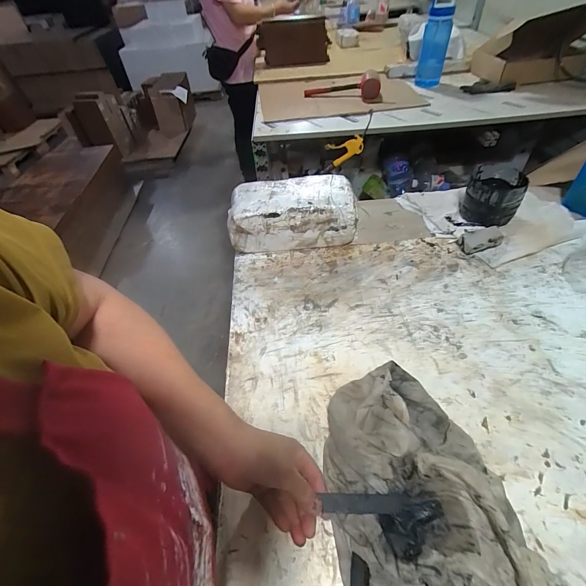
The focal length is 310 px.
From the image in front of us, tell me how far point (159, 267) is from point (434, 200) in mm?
1938

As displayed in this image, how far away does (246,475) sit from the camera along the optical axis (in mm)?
306

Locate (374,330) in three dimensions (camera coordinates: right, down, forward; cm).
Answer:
(13.1, 6.0, 50.1)

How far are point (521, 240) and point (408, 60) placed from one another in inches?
50.90

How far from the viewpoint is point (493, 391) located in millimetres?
424

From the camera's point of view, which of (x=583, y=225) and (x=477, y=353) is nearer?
(x=477, y=353)

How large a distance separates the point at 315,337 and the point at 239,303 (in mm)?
151

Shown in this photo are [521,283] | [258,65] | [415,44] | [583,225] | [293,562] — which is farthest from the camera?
[258,65]

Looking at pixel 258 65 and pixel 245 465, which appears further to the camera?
pixel 258 65

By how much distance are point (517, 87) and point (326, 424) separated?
4.983 feet

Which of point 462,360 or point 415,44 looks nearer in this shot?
point 462,360

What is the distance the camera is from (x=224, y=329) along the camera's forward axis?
1744 millimetres

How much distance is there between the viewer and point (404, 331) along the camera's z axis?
0.496 meters

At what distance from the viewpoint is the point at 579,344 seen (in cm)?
46.5

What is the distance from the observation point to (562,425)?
0.391 metres

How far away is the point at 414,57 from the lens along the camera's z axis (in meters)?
1.419

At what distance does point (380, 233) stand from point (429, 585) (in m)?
0.567

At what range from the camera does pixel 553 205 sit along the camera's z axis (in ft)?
2.218

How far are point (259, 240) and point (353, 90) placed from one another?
107.5cm

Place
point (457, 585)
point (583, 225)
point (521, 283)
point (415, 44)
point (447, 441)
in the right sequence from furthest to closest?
point (415, 44) > point (583, 225) > point (521, 283) > point (447, 441) > point (457, 585)

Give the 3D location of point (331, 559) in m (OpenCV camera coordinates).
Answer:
(0.039, 0.268, 0.316)

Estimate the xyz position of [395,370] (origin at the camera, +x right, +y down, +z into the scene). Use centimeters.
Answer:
(13.2, 10.0, 40.5)

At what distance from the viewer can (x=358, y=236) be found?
0.688 m
